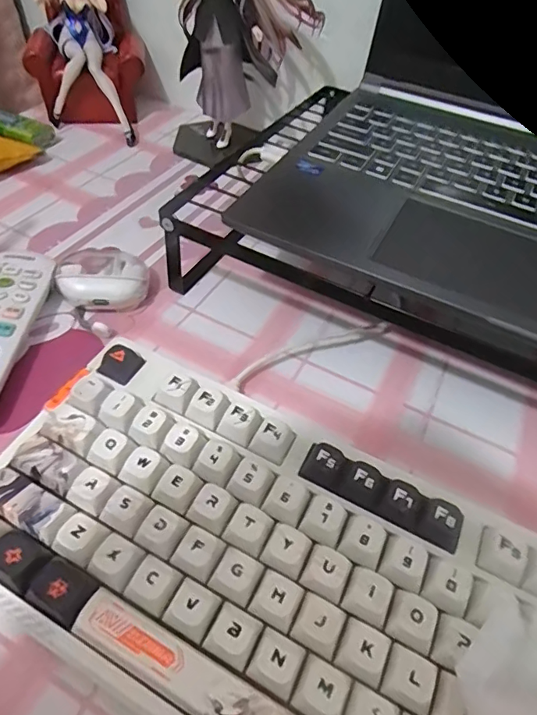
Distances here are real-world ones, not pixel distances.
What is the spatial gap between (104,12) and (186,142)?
0.502 feet

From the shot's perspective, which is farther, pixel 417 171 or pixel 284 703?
pixel 417 171

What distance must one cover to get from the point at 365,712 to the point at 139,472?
0.129 meters

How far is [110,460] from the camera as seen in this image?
23.7 cm

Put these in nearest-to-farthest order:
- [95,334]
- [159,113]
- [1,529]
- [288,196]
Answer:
1. [1,529]
2. [288,196]
3. [95,334]
4. [159,113]

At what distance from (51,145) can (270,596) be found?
1.513 ft

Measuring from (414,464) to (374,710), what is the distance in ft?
0.425

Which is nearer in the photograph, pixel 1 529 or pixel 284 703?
pixel 284 703

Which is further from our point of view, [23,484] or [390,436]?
[390,436]

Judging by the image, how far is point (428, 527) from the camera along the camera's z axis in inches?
8.86

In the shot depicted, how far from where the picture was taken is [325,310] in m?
0.361

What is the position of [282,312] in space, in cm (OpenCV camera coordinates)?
(1.0, -3.4, 35.4)

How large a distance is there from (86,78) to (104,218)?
6.91 inches

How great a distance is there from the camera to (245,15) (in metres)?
0.398

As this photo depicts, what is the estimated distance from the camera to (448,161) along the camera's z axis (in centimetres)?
33.7

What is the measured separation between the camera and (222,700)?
18.2 cm

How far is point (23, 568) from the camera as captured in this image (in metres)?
0.205

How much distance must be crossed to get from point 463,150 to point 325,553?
29.3cm

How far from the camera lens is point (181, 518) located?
0.732 ft

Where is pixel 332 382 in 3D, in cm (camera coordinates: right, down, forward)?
(4.2, 1.5, 32.2)

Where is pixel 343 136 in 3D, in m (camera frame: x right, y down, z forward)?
(0.055, -0.163, 0.348)

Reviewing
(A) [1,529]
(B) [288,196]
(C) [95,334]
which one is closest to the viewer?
(A) [1,529]

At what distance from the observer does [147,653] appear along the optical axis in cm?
19.1
